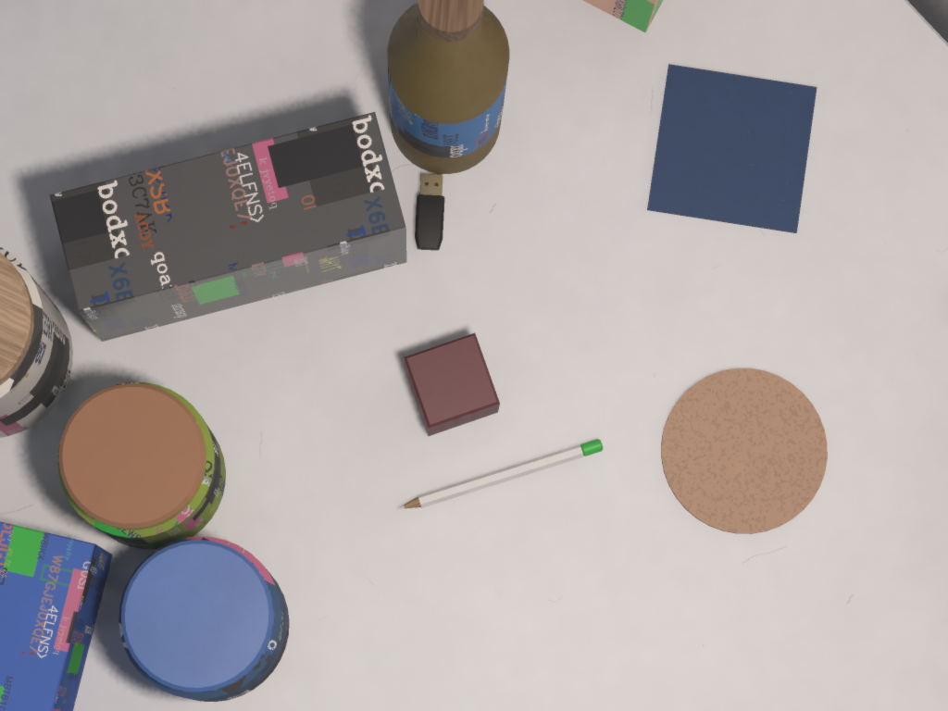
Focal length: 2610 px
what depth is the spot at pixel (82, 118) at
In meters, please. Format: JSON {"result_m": 1.41}
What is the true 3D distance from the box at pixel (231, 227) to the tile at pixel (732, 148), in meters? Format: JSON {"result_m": 0.29}
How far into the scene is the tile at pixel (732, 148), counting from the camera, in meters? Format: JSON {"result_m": 1.41}
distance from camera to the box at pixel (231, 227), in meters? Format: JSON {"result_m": 1.30}
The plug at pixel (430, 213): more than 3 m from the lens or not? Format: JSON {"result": false}
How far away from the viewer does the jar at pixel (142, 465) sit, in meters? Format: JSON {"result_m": 1.28}
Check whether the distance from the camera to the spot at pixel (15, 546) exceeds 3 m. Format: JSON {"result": false}
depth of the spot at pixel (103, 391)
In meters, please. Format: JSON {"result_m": 1.28}
